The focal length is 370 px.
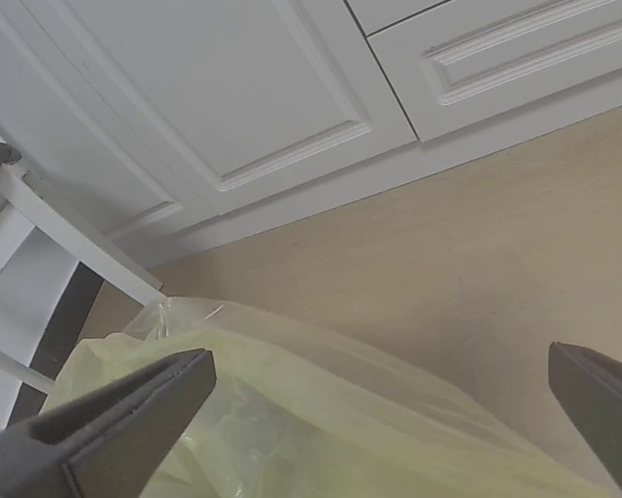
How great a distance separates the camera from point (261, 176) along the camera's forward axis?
0.603 m

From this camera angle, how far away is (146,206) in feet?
2.343

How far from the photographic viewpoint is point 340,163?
56.3cm

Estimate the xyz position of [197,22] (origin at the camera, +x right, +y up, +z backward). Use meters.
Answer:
(-0.153, 0.275, -0.402)

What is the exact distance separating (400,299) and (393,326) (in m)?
0.039

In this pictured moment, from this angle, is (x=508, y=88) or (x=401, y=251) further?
(x=401, y=251)

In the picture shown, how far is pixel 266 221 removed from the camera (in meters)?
0.715

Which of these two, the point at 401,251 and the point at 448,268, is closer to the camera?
the point at 448,268

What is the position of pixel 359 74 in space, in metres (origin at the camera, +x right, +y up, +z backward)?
(0.059, 0.221, -0.433)

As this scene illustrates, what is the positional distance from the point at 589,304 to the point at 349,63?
40.4 cm

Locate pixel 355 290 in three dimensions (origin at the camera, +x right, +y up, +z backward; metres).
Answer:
(0.064, -0.060, -0.537)

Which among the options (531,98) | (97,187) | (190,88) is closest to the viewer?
(531,98)

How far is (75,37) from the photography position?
0.433 metres

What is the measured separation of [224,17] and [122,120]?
0.261m

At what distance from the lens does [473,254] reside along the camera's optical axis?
17.79 inches

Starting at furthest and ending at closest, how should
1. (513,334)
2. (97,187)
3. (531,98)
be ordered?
1. (97,187)
2. (531,98)
3. (513,334)

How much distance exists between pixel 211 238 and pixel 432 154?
19.12 inches

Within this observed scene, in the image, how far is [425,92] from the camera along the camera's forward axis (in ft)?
1.431

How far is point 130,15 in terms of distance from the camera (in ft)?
1.317

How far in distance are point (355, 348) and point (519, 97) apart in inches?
15.89

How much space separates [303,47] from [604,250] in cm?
44.1

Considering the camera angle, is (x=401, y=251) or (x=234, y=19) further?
(x=401, y=251)

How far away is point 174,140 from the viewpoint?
56.7cm
